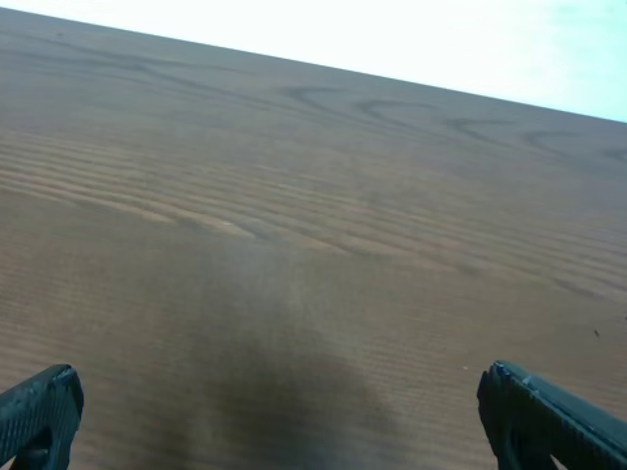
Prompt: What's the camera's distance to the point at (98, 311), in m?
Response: approximately 0.251 m

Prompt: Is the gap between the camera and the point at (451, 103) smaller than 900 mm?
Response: yes

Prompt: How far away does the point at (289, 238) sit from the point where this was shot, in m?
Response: approximately 0.329 m

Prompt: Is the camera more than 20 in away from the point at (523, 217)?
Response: no

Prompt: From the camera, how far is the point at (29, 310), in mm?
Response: approximately 242 mm

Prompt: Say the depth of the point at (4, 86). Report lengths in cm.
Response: approximately 40.6 cm

